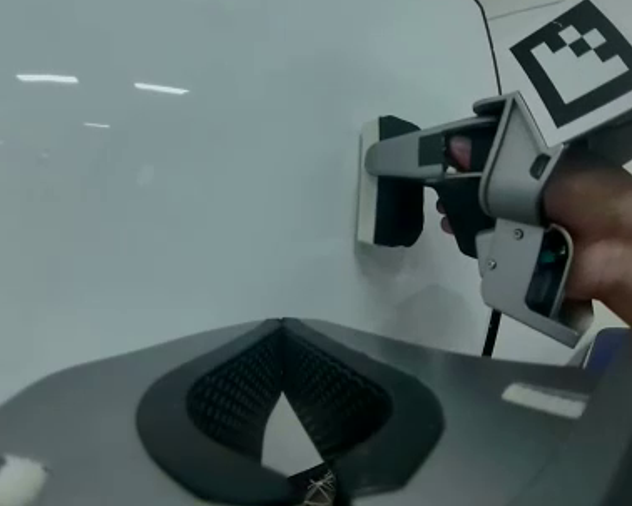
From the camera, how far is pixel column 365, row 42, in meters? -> 0.203m
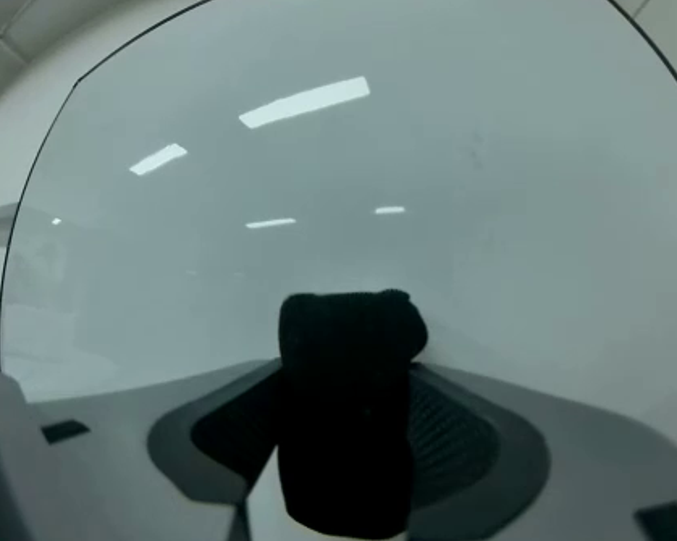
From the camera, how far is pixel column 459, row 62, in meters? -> 0.135m
